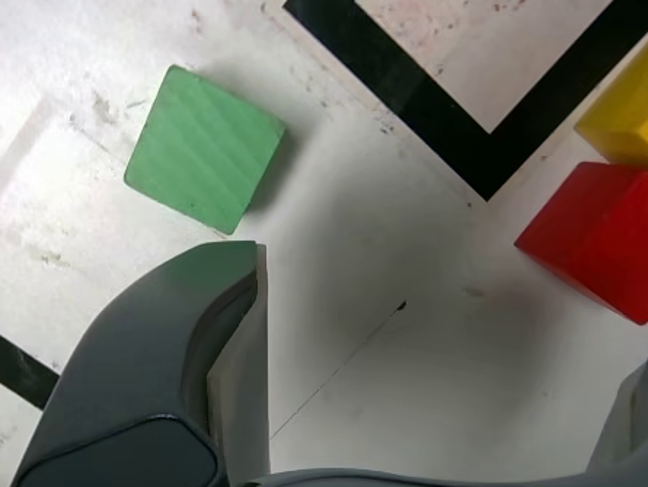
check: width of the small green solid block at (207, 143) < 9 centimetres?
yes
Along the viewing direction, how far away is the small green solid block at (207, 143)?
17.7 centimetres
